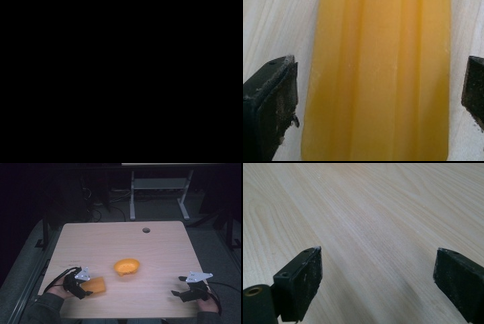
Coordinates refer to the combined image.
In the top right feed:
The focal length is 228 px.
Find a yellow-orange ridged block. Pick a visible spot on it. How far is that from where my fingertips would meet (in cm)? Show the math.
Where the fingertips would meet: at (379, 69), depth ≈ 11.4 cm
Yellow-orange ridged block: at (379, 71), depth ≈ 11.3 cm
Ahead = object depth − fingertip depth = 11.3 − 11.4 = -0.1 cm
Right of the fingertips ≈ 0.0 cm
Down from the fingertips ≈ 0.0 cm
Distance = √(ahead² + right² + down²) = √((-0.1)² + 0.0² + 0.0²) = 0.1 cm
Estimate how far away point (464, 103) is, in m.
0.097
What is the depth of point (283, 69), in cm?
8.3
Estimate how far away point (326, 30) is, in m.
0.120
